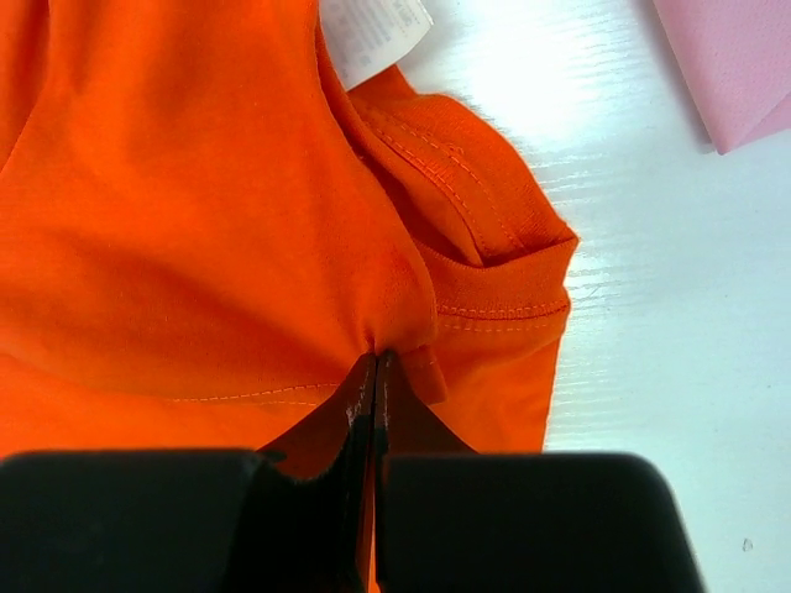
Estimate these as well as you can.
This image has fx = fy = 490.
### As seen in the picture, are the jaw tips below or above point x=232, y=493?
above

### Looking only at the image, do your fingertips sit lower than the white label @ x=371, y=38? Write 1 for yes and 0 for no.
1

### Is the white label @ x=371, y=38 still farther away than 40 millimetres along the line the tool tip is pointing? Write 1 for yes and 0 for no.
1

